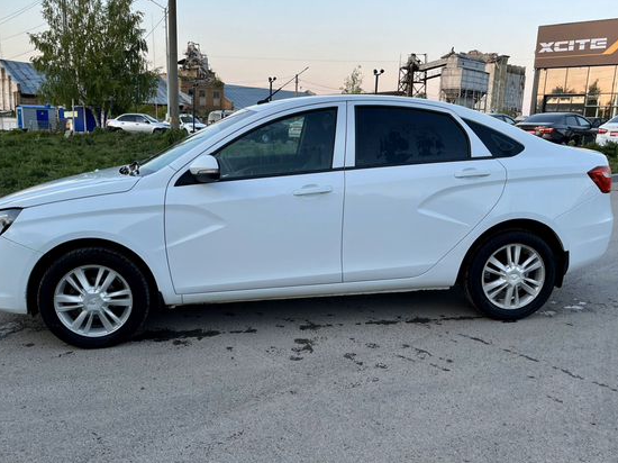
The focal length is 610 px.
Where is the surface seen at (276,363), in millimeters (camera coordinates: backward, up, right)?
(-4128, -893, -217)

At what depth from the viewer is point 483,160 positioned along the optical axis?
15.8ft

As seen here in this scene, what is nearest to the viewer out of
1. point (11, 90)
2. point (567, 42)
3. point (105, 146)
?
point (105, 146)

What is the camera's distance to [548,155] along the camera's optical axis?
4.97 metres

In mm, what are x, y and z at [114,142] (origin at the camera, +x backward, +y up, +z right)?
(-24094, 3493, -7642)

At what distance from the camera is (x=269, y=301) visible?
548 cm

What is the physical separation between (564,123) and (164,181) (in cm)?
1935

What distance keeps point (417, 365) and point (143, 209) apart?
2152mm

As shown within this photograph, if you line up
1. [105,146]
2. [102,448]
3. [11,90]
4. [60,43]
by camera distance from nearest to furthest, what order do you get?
[102,448], [105,146], [60,43], [11,90]

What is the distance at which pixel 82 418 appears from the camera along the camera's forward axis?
336cm

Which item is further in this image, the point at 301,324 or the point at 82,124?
the point at 82,124

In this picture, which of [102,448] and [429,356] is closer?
[102,448]

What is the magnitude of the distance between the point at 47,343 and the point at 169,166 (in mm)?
1574

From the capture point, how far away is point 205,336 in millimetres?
4609

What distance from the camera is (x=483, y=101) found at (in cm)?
7952

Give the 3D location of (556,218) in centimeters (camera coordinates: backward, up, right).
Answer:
(-488, 10, 196)

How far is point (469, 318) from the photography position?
508cm

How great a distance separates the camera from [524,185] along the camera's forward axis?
4.82 meters

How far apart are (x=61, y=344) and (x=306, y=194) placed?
2.10 meters

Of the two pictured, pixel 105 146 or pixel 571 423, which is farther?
pixel 105 146

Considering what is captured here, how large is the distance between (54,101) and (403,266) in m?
30.9

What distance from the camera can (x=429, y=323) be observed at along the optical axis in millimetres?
4958

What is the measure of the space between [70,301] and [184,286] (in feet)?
2.61
